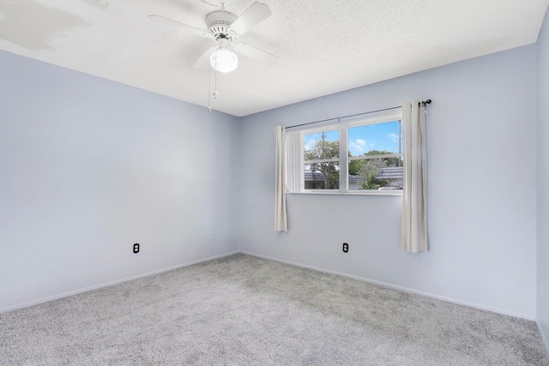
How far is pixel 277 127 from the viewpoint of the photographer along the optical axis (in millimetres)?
4074

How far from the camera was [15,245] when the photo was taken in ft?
8.23

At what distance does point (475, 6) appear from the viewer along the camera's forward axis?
1.83 meters

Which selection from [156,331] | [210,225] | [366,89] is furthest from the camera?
[210,225]

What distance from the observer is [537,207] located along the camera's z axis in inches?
87.7

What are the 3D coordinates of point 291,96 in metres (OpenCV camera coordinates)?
(0.23, -1.21, 3.68)

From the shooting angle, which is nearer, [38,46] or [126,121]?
[38,46]

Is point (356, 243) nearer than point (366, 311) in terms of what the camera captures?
No

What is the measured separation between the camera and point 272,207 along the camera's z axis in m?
4.25

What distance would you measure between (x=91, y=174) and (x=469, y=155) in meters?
4.02

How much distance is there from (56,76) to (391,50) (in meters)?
3.39

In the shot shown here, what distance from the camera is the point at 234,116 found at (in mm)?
4676

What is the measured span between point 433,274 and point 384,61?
226 cm

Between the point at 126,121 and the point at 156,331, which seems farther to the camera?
the point at 126,121

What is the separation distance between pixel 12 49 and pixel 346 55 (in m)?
3.11

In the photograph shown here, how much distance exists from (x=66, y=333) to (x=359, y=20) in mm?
3351

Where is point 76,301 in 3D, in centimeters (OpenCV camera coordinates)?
(-202, 121, 267)

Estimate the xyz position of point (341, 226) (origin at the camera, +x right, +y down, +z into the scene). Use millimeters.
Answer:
(889, 577, 3461)

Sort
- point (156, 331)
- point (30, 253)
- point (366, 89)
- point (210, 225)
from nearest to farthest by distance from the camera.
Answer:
point (156, 331) → point (30, 253) → point (366, 89) → point (210, 225)

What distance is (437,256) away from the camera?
2.73 m

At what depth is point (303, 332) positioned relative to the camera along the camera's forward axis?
2131 mm

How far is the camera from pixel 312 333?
2105 millimetres

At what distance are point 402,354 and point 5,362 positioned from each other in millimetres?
2700
